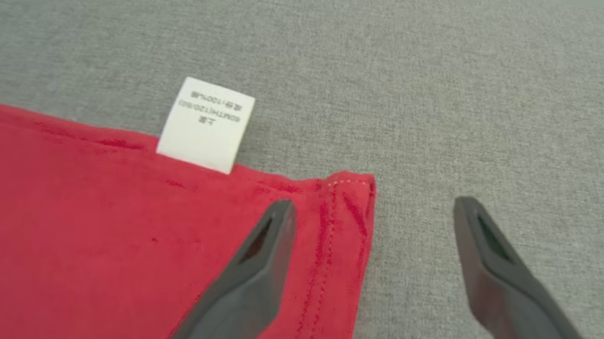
Q: What depth would a depth sensor at the camera report for the white care label at <205, 124>? Give it in mm.
A: 143 millimeters.
Q: What's the grasp width for the white care label at <205, 124>? Give it in mm.
A: 26 millimeters or so.
